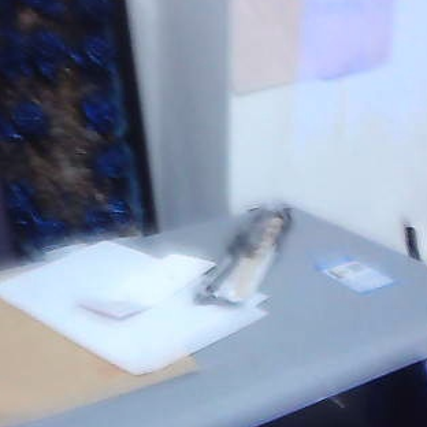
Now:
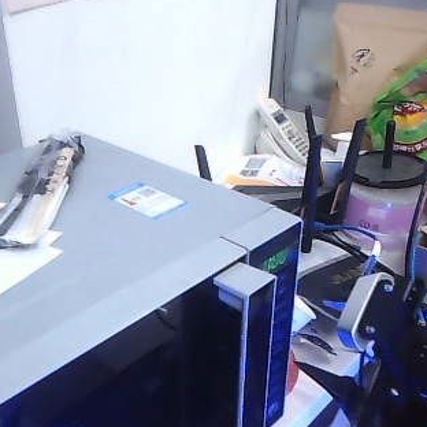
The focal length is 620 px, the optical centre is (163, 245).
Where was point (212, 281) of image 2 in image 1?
[424, 366]
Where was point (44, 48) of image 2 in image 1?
[262, 126]
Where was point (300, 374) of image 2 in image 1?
out of view
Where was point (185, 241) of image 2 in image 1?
[395, 321]
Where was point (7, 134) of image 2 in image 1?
[217, 202]
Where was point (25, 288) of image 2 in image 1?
[231, 343]
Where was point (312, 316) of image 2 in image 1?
out of view
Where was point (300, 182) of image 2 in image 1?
out of view
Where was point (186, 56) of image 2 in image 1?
[402, 140]
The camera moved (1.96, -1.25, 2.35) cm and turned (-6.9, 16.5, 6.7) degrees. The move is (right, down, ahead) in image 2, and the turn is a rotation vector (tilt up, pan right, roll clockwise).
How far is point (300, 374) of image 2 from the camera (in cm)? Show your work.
Same point in image 1: out of view, so can't triangulate
Depth: about 76.8 cm
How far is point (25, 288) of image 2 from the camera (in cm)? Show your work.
Same point in image 1: (231, 343)
Lens distortion: small
With the camera's turn undone = (231, 343) rotated by (6.9, -16.5, -6.7) degrees = (58, 270)
Parallax in x = 58 - 25 = 33 px
Pixels from centre = 58 - 163 = -105 px
Depth = (focal length * move right - pixels from centre * move ahead) / parallax = (620 * 1.96 - (-105) * 2.35) / 33 = (1215.2 - (-246.75)) / 33 = 1461.95 / 33 = 44.3 cm
